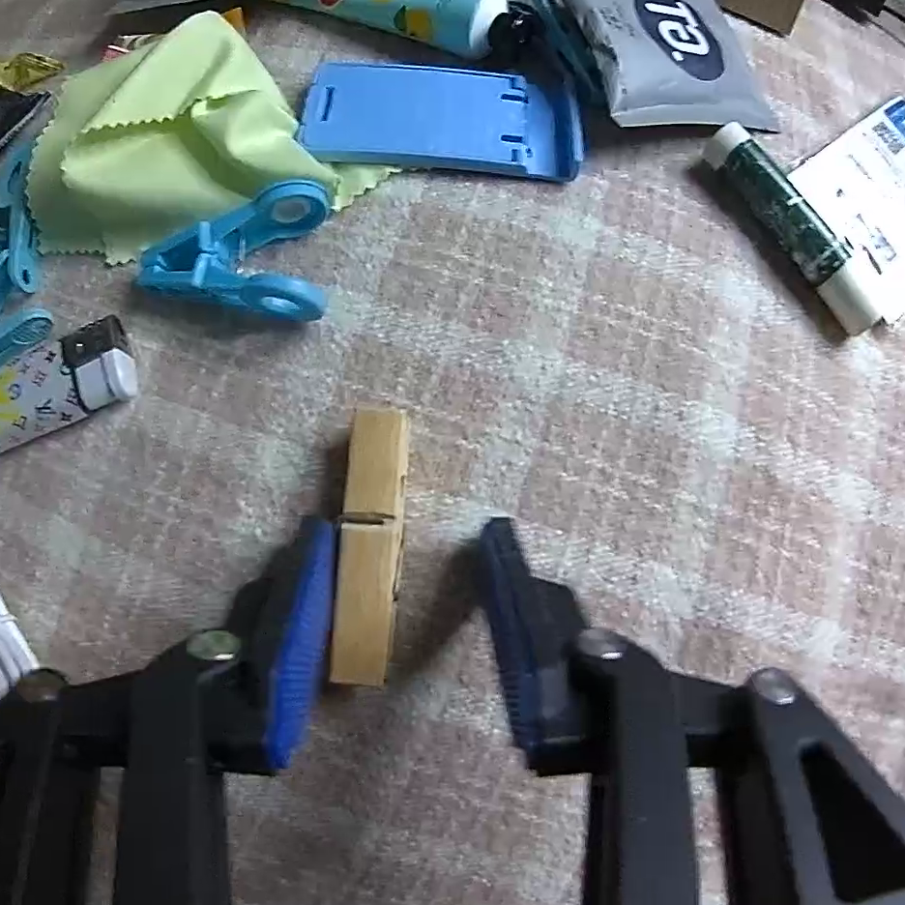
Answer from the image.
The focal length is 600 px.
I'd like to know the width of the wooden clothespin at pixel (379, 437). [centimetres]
1.2cm
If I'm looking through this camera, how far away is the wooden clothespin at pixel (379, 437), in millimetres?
117mm
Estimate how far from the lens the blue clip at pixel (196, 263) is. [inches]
5.0in
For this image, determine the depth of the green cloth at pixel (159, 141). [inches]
5.2in
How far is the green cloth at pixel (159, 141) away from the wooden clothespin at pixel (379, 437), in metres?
0.093m
